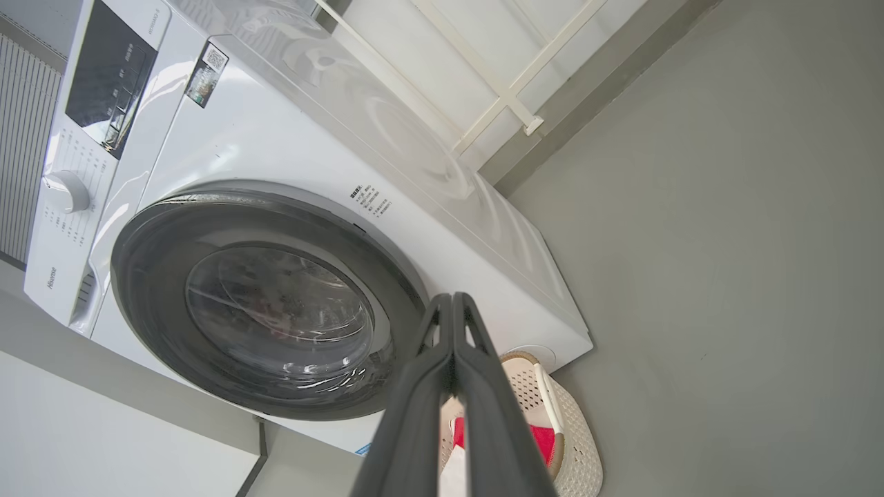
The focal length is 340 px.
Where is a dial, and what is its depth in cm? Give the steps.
Pixel: (66, 191)
Endpoints: (61, 171), (72, 212)
Size in the image = sqrt((72 - 61)**2 + (212 - 171)**2) = 42 px
Actual size ~ 5.7 cm
Distance = focal length * actual size / size in the image = 340 * 5.7 / 42 = 46.1 cm
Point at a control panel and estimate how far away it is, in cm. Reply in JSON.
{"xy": [103, 83], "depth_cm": 38.0}
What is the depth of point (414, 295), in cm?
48.4
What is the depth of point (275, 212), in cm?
40.9
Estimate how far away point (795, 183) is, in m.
0.51
